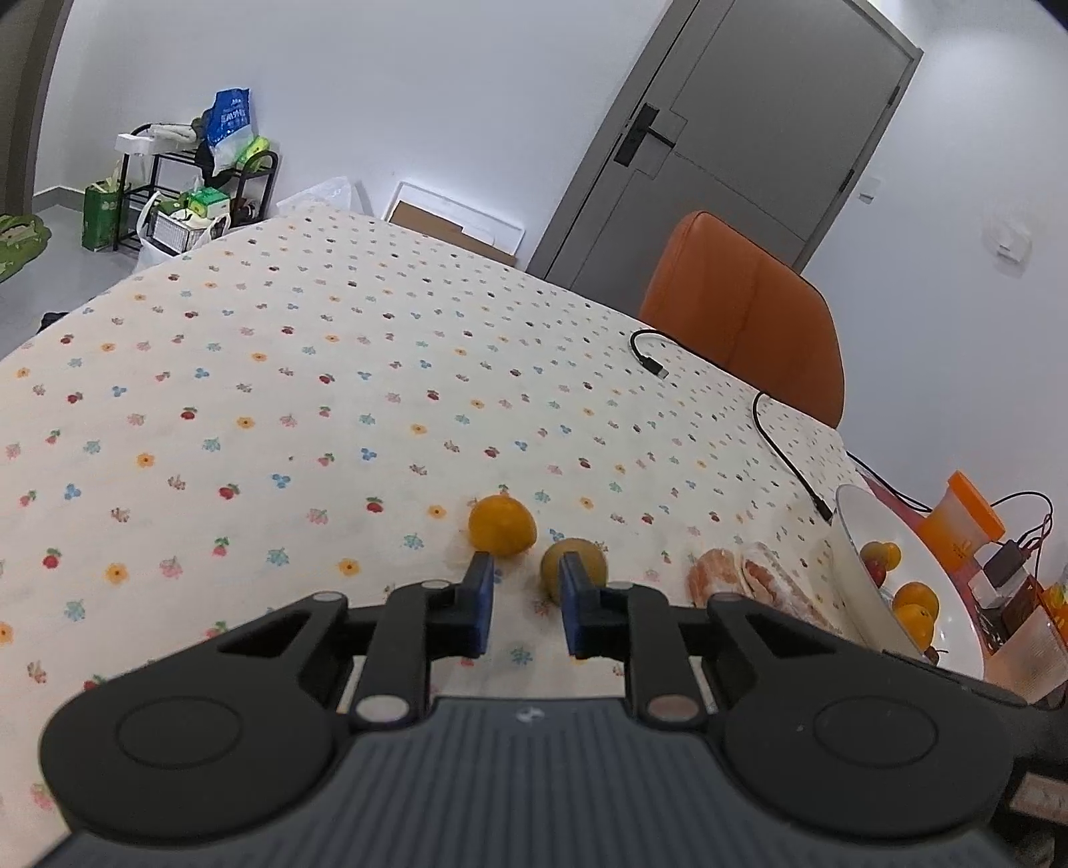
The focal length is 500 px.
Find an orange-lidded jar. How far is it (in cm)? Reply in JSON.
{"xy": [951, 519], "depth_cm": 41.0}
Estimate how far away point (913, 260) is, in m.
1.056
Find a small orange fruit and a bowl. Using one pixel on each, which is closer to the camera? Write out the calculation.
Small orange fruit: pixel (502, 529), depth ~ 18.7 cm
Bowl: pixel (862, 517), depth ~ 35.6 cm
Depths: 18.7 < 35.6
Closer: small orange fruit
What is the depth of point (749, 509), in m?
0.321
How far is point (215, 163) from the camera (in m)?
1.215
